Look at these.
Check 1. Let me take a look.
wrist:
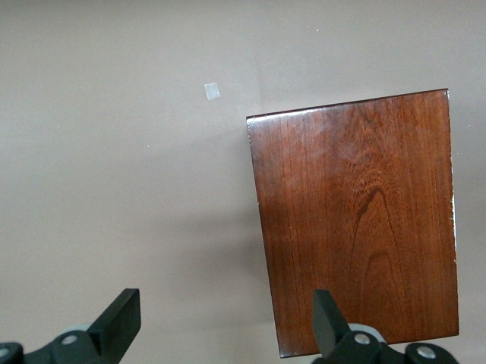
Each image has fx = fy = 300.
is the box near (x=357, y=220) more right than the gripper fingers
yes
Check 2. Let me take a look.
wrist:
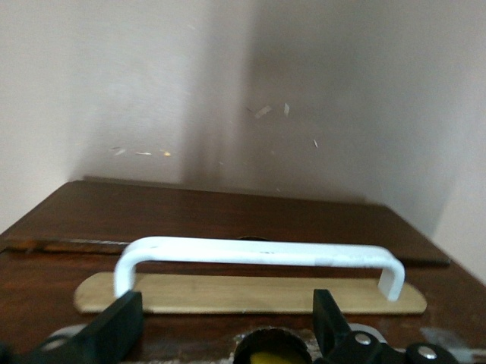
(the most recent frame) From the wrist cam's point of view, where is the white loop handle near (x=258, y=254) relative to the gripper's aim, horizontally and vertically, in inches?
right 0.7; up 1.0
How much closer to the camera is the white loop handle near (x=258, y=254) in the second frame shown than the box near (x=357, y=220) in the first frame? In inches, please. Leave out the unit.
9.0
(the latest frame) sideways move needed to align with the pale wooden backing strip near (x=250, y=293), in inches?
right 0.5
